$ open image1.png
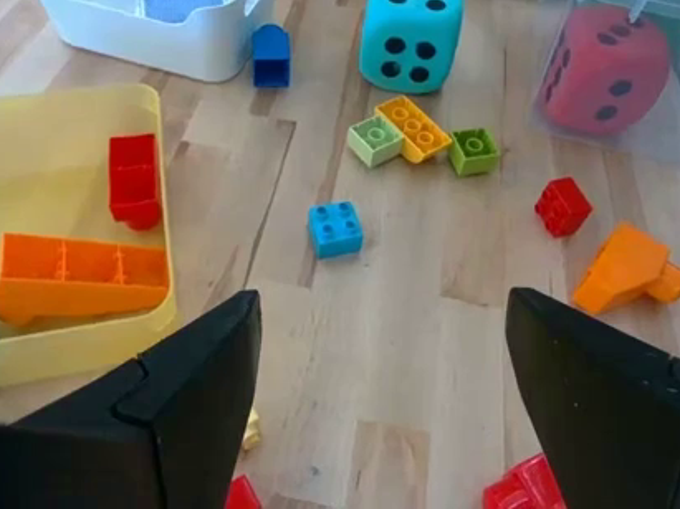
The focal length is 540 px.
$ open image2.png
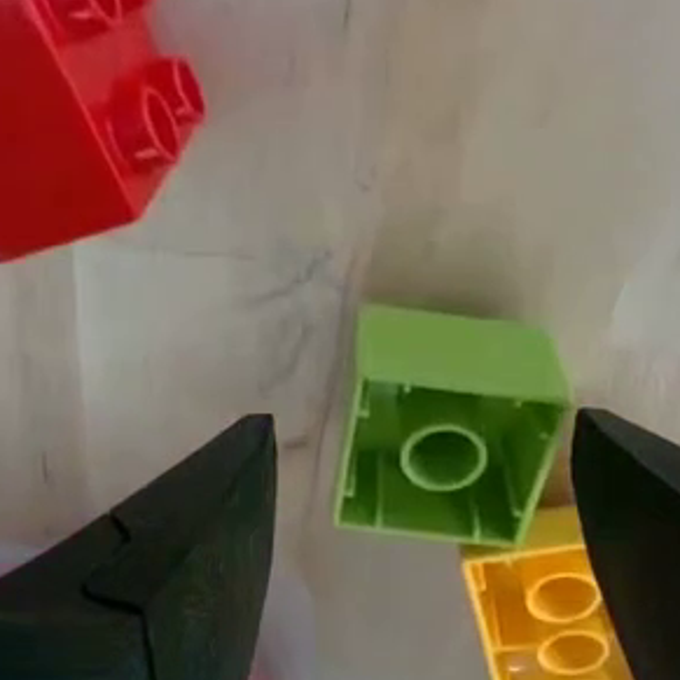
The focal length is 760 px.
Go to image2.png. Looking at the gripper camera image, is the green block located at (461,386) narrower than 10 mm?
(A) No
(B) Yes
A
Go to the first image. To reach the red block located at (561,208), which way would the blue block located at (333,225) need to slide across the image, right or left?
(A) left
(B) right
B
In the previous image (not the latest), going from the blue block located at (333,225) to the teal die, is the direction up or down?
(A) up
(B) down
A
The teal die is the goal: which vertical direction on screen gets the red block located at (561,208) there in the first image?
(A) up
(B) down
A
